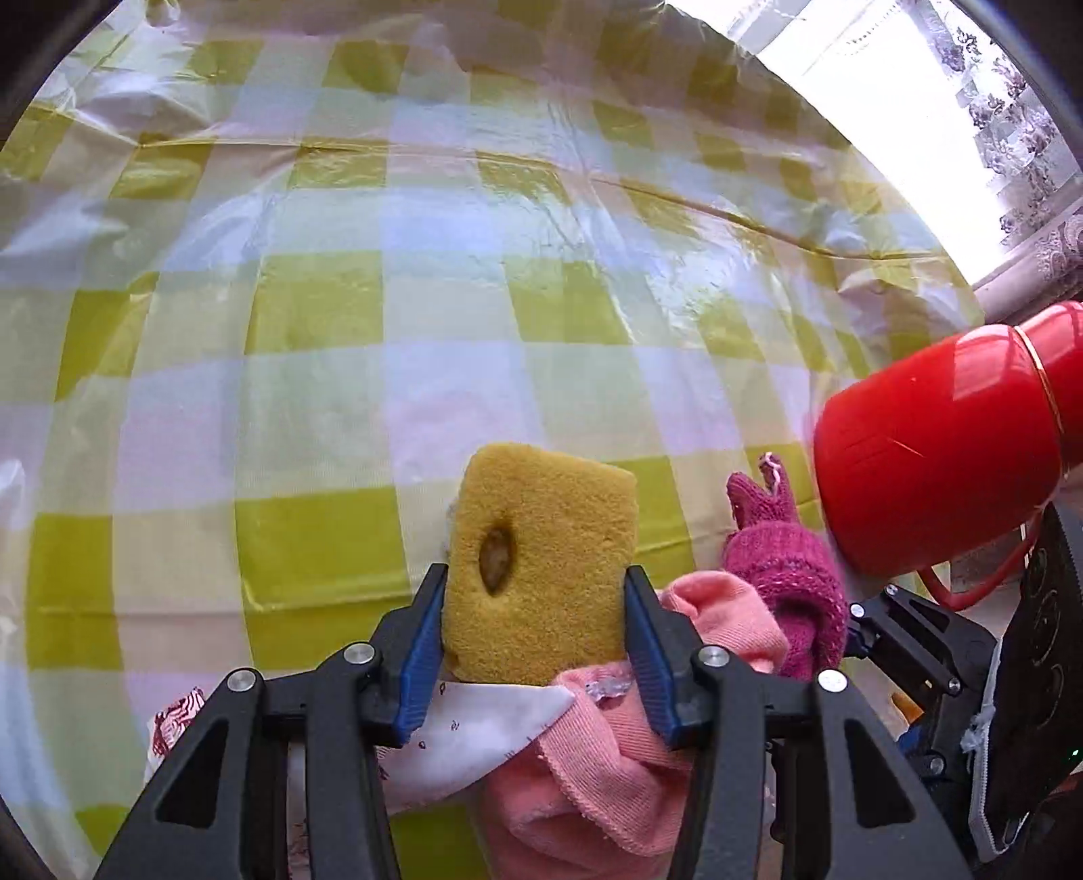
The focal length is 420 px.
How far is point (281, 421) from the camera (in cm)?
12.7
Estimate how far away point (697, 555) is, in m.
0.168
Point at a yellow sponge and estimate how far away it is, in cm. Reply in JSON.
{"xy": [543, 533], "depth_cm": 11.1}
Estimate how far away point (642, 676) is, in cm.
9.0
